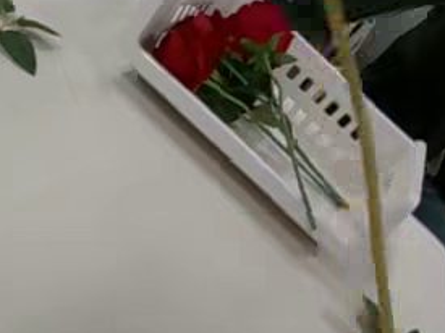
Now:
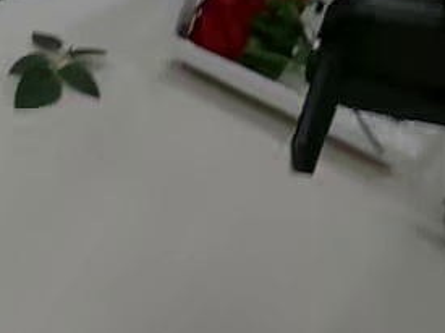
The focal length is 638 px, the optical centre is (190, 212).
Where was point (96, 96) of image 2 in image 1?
[31, 69]
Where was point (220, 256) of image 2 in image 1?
[107, 277]
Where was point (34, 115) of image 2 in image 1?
out of view
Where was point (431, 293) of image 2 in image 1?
out of view
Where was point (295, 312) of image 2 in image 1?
out of view
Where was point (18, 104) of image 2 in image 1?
out of view
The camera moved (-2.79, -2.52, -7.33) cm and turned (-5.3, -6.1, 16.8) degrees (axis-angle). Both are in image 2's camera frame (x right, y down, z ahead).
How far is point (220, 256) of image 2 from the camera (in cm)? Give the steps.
Match in image 1: (107, 277)
Lens distortion: small
Without the rotation = (107, 277) rotated by (5.3, 6.1, -16.8) degrees = (188, 229)
Shift in x = 188 − 220 = -32 px
Pixels from centre = 188 − 190 = -2 px
Depth = (focal length × move right − pixels from centre × move ahead) / shift = (638 × (-2.79) − (-2) × (-7.33)) / (-32) = (-1780.02 − 14.66) / (-32) = -1794.68 / (-32) = 56.1 cm
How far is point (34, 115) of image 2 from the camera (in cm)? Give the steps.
Match in image 1: out of view, so can't triangulate
Depth ≈ 61.5 cm
